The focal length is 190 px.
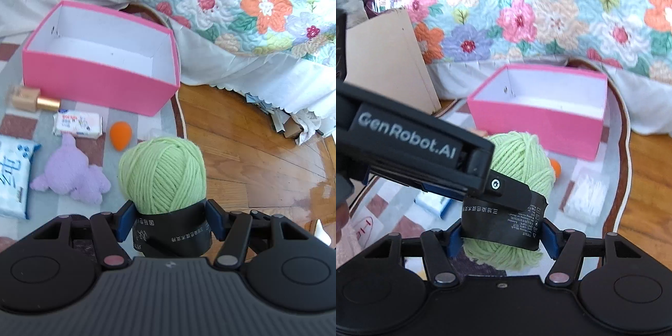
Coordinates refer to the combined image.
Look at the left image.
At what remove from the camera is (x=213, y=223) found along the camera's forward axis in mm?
118

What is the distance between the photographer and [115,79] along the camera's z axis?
289 mm

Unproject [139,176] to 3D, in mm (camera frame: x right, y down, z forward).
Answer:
(-20, 6, 136)

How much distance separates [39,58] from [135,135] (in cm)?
23.5

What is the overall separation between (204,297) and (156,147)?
0.365 ft

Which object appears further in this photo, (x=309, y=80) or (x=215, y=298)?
(x=309, y=80)

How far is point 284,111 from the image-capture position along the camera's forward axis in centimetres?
76.9

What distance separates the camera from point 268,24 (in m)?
0.34

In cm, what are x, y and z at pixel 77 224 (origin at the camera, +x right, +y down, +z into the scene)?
(-4.5, 2.9, 8.6)

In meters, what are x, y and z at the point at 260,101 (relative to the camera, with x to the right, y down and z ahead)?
(0.370, -0.263, 0.679)

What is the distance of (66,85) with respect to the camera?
0.28m

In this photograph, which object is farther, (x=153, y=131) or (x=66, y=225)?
(x=153, y=131)

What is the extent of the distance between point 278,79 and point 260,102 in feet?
0.49

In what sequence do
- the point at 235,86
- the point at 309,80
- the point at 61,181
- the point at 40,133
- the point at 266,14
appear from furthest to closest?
the point at 235,86
the point at 309,80
the point at 266,14
the point at 40,133
the point at 61,181

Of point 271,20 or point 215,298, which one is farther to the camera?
point 271,20

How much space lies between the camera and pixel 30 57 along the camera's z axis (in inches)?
8.08

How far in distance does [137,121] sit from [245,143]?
1.222ft

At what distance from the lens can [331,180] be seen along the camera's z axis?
123.8 cm

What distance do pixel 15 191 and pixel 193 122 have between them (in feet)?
1.40

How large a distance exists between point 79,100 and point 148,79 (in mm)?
142

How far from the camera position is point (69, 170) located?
0.818 ft

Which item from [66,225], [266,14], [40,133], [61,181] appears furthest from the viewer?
[266,14]

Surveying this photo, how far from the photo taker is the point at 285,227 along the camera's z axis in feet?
0.27
